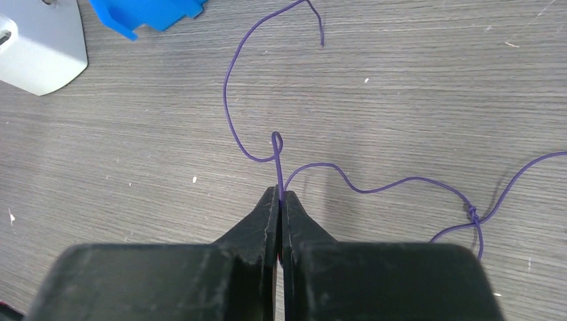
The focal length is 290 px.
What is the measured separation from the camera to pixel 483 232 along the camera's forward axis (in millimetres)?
188

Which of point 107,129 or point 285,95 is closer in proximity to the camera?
point 285,95

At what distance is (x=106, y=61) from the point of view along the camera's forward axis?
0.333 m

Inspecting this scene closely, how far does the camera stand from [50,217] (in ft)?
1.116

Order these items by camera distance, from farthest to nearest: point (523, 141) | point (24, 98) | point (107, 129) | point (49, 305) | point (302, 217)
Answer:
point (24, 98) → point (107, 129) → point (523, 141) → point (302, 217) → point (49, 305)

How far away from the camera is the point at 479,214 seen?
0.624 ft

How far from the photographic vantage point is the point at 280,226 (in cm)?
10.2

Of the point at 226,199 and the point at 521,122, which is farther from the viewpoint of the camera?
the point at 226,199

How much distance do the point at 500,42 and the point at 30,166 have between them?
0.500m

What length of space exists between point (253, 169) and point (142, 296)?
22.2cm

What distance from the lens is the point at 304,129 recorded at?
240 millimetres

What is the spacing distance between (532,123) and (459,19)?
87 millimetres

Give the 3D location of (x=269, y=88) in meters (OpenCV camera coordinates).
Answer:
(-0.012, -0.062, 0.255)

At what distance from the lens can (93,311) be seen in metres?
0.030

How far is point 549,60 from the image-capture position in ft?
0.609

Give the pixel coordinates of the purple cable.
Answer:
(226,100)

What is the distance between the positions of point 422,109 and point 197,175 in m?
0.197

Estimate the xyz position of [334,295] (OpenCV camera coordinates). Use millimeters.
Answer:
(5, 14, 31)
